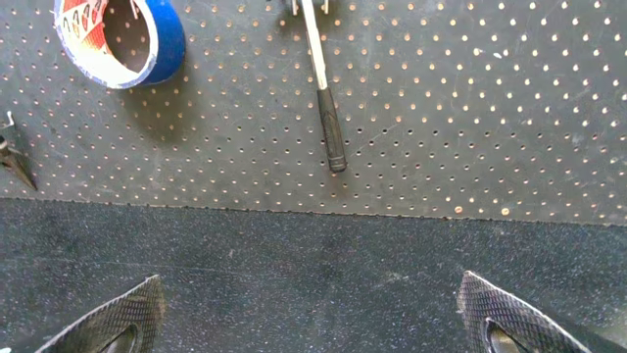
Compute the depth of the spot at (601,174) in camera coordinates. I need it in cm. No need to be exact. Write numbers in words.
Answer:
Thirty-three centimetres
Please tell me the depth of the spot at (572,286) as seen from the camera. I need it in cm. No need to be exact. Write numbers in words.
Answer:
Twenty-eight centimetres
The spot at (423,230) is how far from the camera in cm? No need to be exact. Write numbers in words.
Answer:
Thirty-five centimetres
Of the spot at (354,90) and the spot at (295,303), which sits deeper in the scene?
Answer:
The spot at (354,90)
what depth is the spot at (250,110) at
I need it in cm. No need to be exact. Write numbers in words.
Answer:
Thirty-four centimetres
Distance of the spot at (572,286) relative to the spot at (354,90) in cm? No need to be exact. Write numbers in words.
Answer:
Twenty-six centimetres
